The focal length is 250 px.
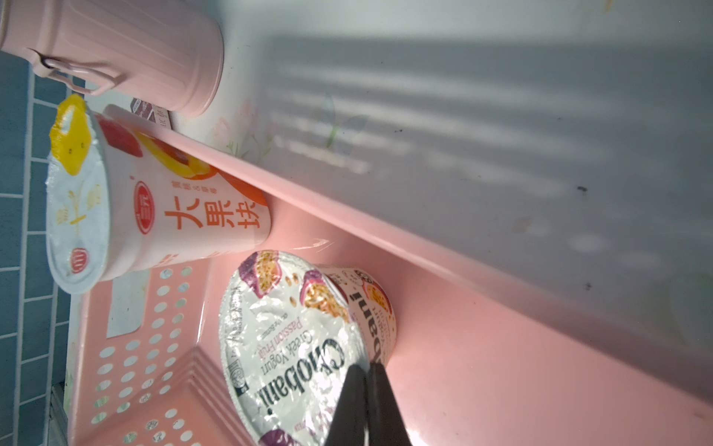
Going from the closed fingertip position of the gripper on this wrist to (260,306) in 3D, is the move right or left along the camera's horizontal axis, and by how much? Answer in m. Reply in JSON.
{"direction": "left", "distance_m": 0.046}

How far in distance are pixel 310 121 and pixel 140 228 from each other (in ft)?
0.393

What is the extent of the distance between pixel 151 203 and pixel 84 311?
0.131 meters

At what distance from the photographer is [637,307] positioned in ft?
0.331

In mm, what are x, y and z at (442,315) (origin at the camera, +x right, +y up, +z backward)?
(45, -43, -138)

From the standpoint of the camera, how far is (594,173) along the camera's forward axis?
107 mm

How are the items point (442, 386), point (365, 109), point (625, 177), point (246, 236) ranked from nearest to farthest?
point (625, 177) → point (442, 386) → point (365, 109) → point (246, 236)

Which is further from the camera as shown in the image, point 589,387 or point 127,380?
point 127,380

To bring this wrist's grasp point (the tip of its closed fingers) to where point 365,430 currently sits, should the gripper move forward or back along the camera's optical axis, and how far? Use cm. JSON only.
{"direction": "back", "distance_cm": 2.3}

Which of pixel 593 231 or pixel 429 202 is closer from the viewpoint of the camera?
pixel 593 231

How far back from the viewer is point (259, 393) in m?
0.113

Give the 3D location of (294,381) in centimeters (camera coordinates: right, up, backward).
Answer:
(-2.8, -6.0, -10.6)

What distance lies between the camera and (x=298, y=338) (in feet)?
0.346

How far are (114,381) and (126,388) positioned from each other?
0.016m

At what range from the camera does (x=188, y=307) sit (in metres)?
0.239

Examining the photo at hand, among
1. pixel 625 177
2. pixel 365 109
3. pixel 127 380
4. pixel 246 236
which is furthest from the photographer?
pixel 127 380

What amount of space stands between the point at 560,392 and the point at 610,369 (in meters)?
0.022

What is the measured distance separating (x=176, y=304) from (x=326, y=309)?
0.674 feet

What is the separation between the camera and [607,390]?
0.344ft

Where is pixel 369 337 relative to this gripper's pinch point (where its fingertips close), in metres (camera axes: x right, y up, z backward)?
(0.003, 0.011, -0.004)

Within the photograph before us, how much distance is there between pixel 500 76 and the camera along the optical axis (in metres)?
0.125

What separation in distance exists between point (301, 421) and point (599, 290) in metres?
0.136

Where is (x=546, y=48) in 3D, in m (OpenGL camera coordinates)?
(0.086, 0.079, -0.116)

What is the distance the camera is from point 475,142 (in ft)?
0.427

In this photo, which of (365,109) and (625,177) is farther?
(365,109)

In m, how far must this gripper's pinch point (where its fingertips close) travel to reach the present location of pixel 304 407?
0.030

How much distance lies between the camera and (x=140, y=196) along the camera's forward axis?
12.0cm
